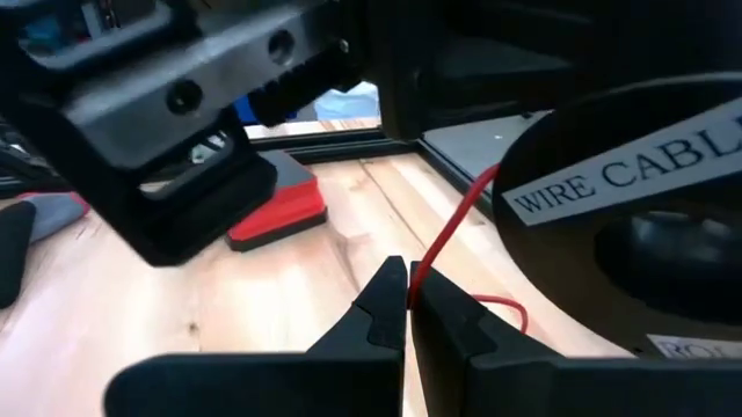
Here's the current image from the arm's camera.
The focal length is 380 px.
The gripper is, relative to the white label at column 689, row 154 in this image, on the left.
With respect to the black round reel, the fingertips show up on the left side of the frame.
Gripper direction (vertical, image) to get away from the black round reel: down.
The way the white label must go, vertically in the frame, to land at the black round reel is down.
